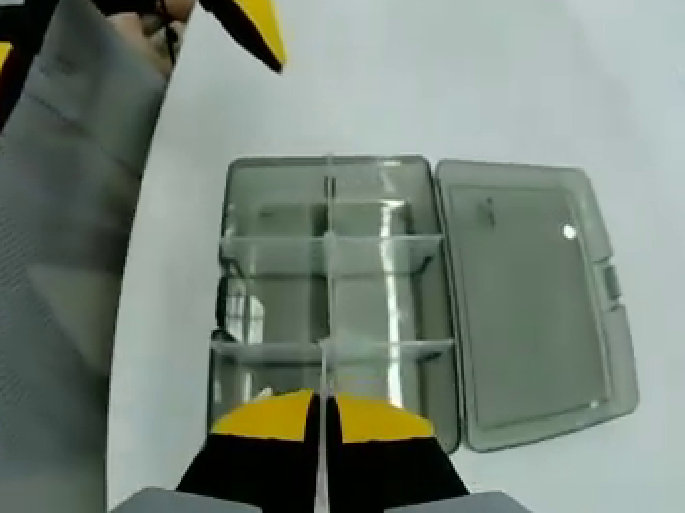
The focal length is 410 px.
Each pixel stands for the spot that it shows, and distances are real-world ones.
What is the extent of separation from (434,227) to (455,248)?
2.0 centimetres

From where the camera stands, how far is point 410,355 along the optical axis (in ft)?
0.726

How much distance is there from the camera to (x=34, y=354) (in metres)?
0.197

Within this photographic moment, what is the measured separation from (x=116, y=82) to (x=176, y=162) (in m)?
0.091

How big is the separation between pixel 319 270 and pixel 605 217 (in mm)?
221

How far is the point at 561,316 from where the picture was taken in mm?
220

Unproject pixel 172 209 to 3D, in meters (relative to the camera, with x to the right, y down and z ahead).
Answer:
(-0.118, -0.031, 0.268)

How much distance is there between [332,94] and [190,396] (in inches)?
9.63

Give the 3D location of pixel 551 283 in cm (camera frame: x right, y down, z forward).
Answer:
(12.6, 1.9, 22.7)

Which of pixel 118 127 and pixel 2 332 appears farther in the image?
pixel 118 127

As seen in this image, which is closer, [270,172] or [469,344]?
[469,344]

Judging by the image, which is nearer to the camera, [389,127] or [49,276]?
[49,276]

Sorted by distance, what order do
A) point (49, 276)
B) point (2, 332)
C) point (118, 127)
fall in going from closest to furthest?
1. point (2, 332)
2. point (49, 276)
3. point (118, 127)

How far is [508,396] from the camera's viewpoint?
7.84 inches

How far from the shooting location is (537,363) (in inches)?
8.21

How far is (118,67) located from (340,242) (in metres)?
0.239

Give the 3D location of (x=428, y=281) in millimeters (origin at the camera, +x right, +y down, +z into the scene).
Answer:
(50, 15, 237)

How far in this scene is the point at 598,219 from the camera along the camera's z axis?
23.6cm

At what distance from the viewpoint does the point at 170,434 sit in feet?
0.698

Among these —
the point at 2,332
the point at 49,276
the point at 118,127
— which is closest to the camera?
the point at 2,332

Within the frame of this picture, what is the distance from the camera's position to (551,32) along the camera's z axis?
1.167ft

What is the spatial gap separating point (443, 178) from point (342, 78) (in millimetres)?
141

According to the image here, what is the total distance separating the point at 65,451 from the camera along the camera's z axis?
0.198m
